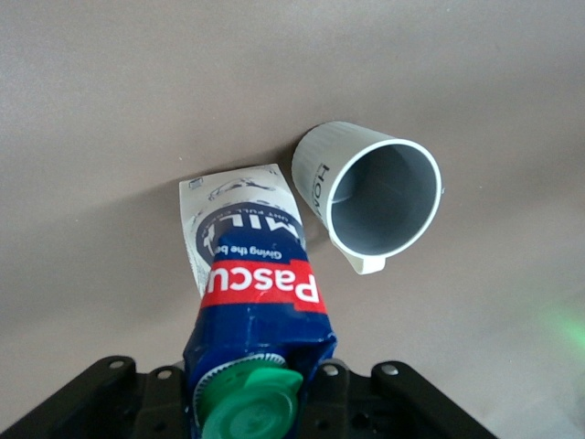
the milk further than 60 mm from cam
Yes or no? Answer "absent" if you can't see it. Yes.
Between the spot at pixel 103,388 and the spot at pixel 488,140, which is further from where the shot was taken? The spot at pixel 488,140.
